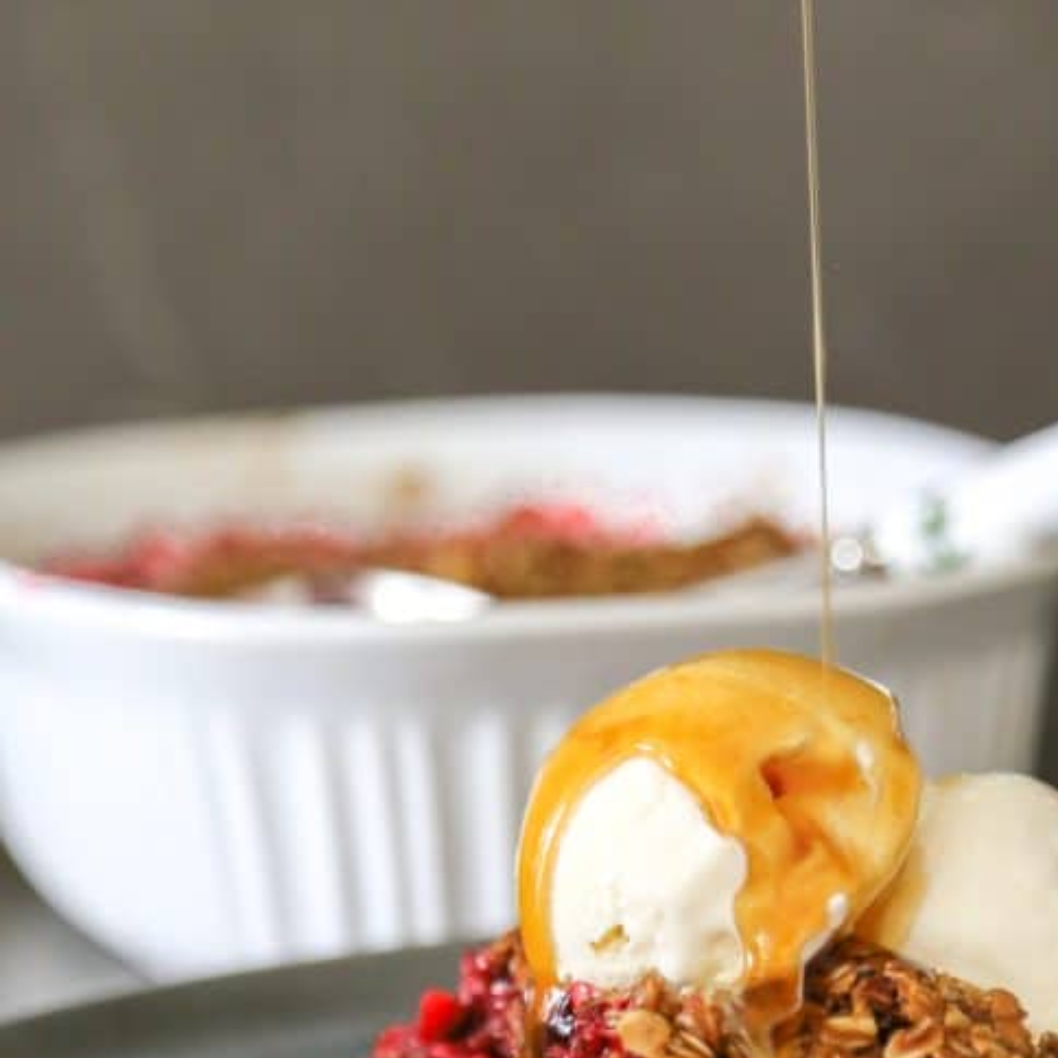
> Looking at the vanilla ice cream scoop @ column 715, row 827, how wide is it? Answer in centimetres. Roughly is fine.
about 5 cm
